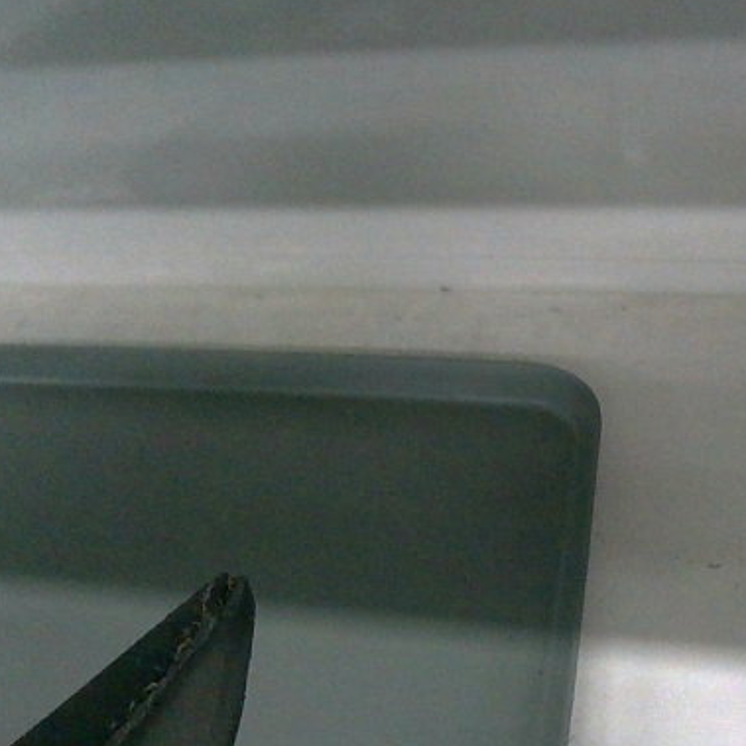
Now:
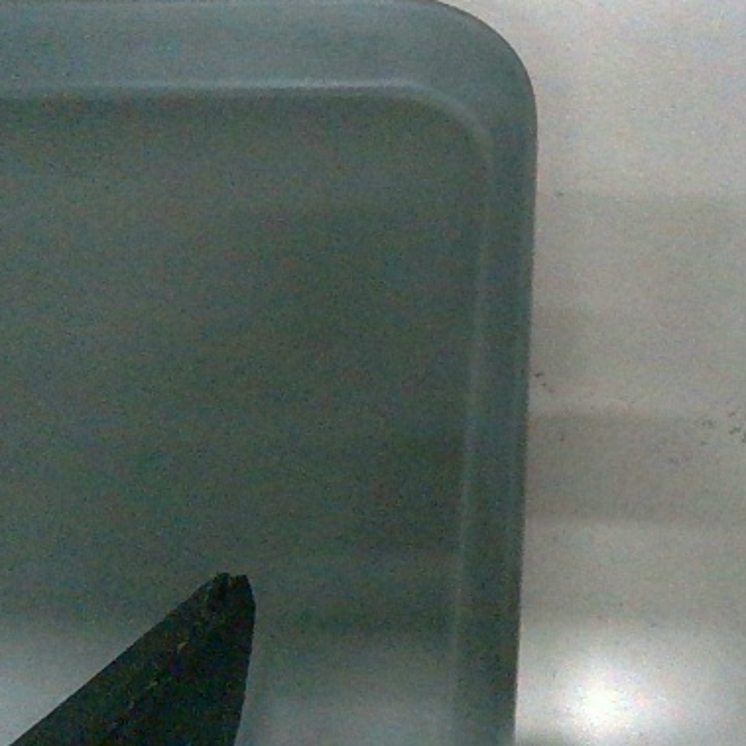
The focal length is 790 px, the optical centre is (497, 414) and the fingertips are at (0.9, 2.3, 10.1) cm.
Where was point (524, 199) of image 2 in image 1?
[592, 457]
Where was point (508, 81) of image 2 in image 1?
[588, 404]
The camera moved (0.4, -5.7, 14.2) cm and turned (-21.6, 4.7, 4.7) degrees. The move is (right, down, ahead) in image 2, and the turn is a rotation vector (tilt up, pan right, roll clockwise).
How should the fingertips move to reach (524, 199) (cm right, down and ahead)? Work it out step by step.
In image 1: (592, 457)
Lens distortion: too large to triangulate
Depth ≈ 14.4 cm
Right of the camera = (x - centre x) × depth / focal length = (524 - 497) × 14.4 / 790 = 0.5 cm
Down from the camera = (y - centre y) × depth / focal length = (199 - 414) × 14.4 / 790 = -3.9 cm
From the fingertips = (right, down, depth) - fingertips = (0.5, -3.9, 14.4) - (0.9, 2.3, 10.1) = (-0.4, -6.2, 4.3) cm
Would closing now pinch that exact spot? no
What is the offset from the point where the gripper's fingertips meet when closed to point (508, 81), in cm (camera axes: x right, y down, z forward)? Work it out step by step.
In image 1: (588, 404)
Lens distortion: small
With the camera's turn undone = (588, 404) rotated by (21.6, -4.7, -4.7) degrees = (513, 85)
Shift in x = 513 - 508 = 5 px, too small to triangulate
Depth ≈ 15.4 cm
Right of the camera = (x - centre x) × depth / focal length = (508 - 497) × 15.4 / 790 = 0.2 cm
Down from the camera = (y - centre y) × depth / focal length = (81 - 414) × 15.4 / 790 = -6.5 cm
From the fingertips = (right, down, depth) - fingertips = (0.2, -6.5, 15.4) - (0.9, 2.3, 10.1) = (-0.7, -8.8, 5.3) cm
Would closing now pinch that exact spot? no
